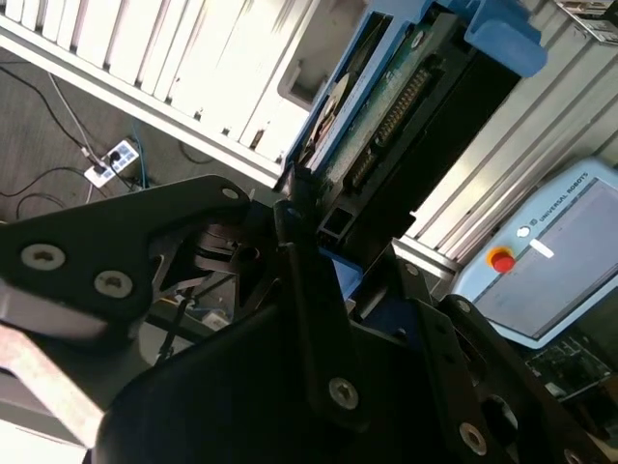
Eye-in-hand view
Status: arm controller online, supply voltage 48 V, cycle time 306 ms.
Identify whichever of point 120,187 and the disk @ 406,97 lies farther from the camera. -> Point 120,187.
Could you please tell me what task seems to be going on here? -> The robot seems to be handling a dark electronic part with a connector and blue plastic pieces, which looks like a hard drive.
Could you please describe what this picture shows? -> A black robot gripper is at a dark electronic part with blue plastic pieces above a slotted metal work surface, with a Universal Robots teach pendant with a red stop button to the right and cables on the floor below.
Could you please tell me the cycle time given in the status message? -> The cycle time is 306 ms.
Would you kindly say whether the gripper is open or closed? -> The gripper appears to be closed on an object between its fingers.
